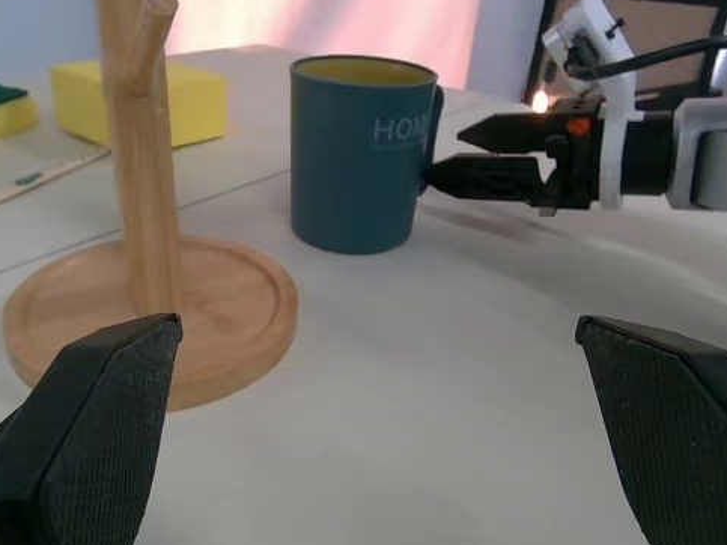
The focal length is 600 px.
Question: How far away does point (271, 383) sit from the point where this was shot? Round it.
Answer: around 26 centimetres

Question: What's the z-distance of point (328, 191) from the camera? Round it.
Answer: around 34 centimetres

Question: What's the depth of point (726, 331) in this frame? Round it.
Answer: around 32 centimetres

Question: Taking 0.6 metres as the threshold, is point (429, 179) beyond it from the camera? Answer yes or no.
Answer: no

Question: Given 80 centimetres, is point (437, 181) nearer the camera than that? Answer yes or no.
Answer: yes

